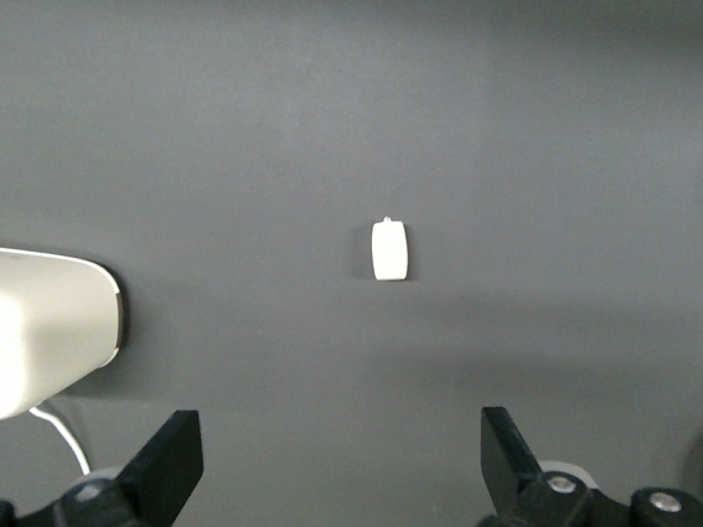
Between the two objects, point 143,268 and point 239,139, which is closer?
point 239,139

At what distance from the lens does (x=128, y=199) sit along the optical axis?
0.569 m

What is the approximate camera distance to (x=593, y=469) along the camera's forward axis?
1.871ft

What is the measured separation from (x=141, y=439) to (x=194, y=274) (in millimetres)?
233

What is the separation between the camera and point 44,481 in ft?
2.149

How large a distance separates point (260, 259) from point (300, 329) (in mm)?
95

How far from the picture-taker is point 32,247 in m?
0.593

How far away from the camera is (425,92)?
51.1 cm

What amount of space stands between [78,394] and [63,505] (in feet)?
1.974

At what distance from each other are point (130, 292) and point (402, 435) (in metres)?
0.373

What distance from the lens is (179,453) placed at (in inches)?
5.43

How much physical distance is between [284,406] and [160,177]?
0.309m

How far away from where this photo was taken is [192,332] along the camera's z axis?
1.943 ft

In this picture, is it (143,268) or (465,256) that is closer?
(465,256)

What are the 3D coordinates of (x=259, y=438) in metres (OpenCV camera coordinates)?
(-0.115, 0.219, 0.610)

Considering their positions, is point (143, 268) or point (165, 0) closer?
point (165, 0)

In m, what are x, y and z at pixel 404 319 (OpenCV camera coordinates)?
(0.063, 0.065, 0.561)

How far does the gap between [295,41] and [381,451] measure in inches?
19.25

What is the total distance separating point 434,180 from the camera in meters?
0.528

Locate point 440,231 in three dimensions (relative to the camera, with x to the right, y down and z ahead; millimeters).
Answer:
(101, -36, 538)

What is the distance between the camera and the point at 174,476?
13.4 cm
